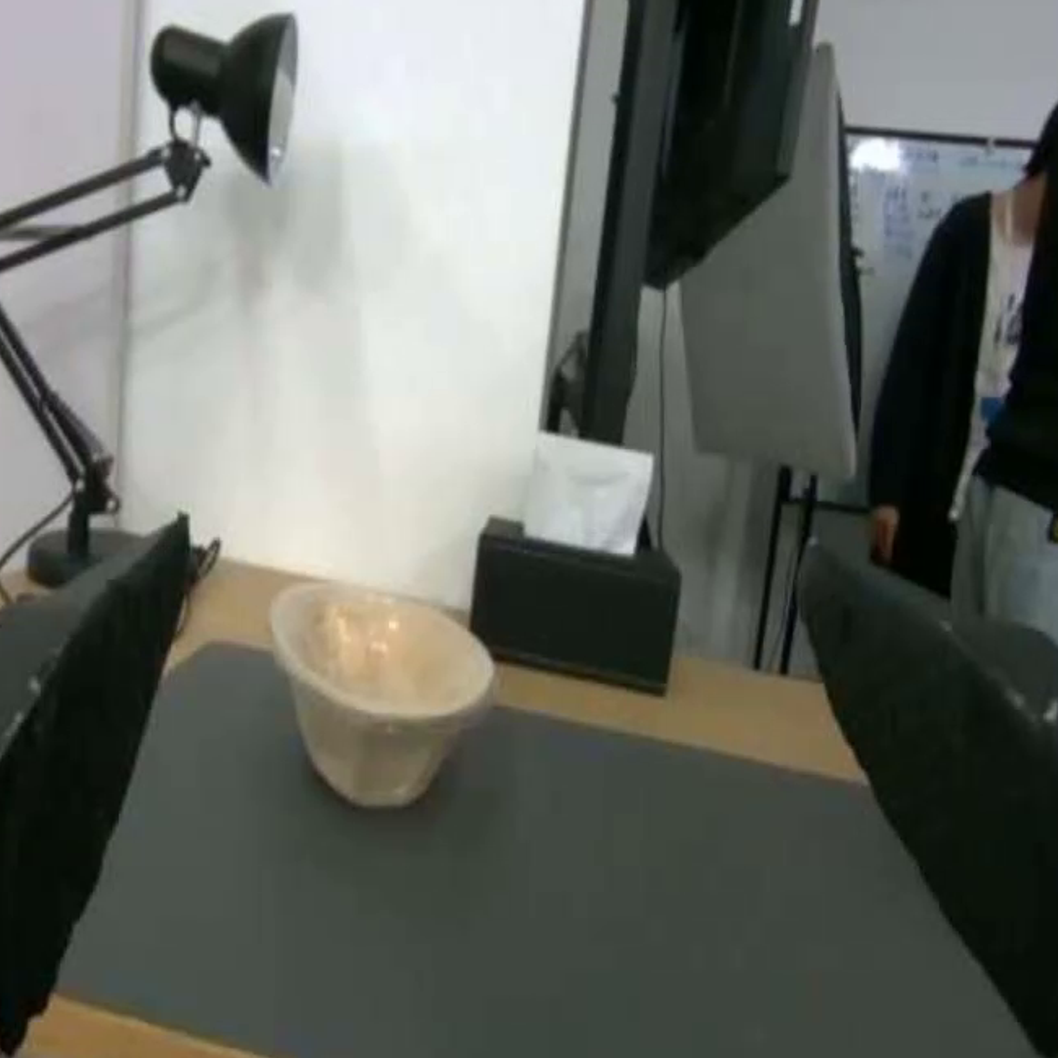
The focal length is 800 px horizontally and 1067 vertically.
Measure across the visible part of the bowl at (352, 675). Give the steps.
Actual size ≈ 14.6 cm
Edge pixels: (268, 613), (452, 748)
Apparent size = √((452 − 268)² + (748 − 613)²) = 228 px
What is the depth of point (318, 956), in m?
0.374
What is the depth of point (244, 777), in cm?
50.9
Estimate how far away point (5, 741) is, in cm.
8.2
